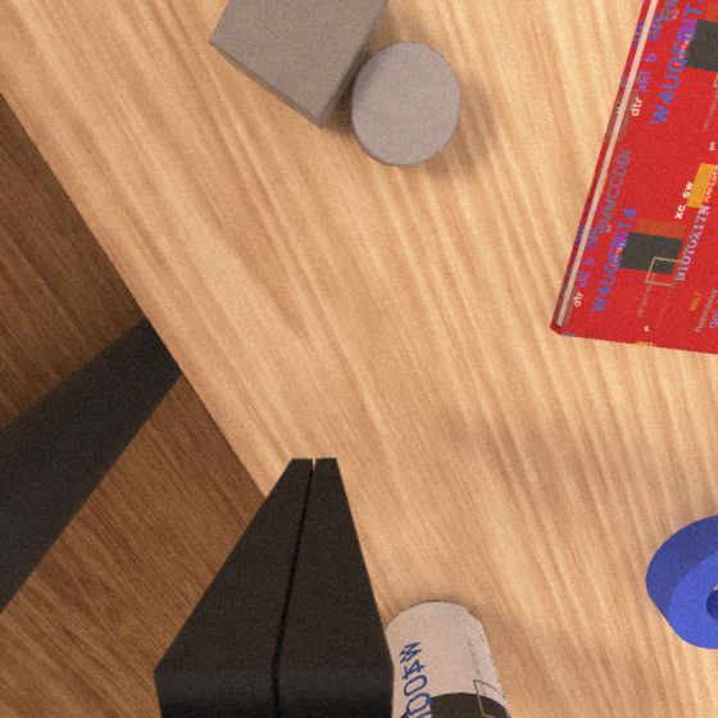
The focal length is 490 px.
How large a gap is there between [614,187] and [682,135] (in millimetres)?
27

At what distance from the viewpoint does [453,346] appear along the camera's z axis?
204mm

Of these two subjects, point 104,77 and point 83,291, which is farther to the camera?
point 83,291

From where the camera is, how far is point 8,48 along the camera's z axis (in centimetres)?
16.1

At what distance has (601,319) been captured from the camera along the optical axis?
0.192m

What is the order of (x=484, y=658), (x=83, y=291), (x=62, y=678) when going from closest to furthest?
(x=484, y=658), (x=62, y=678), (x=83, y=291)

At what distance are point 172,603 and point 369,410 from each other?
513mm

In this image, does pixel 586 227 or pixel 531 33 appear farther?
pixel 586 227

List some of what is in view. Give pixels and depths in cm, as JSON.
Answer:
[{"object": "cylinder", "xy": [404, 104], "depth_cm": 15.1}, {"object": "block", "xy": [299, 48], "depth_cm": 13.7}]

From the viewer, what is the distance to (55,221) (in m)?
0.693

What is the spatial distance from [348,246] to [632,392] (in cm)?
14.0

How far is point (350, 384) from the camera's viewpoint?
20.8 cm

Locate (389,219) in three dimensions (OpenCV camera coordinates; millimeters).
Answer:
(11, -52, 185)

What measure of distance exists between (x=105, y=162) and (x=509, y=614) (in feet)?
0.914

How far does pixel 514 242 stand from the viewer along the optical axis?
0.624 feet

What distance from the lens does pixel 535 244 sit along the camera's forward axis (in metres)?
0.191

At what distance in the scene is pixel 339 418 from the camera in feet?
0.702

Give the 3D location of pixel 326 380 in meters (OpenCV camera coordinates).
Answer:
(-0.014, 0.009, 0.207)
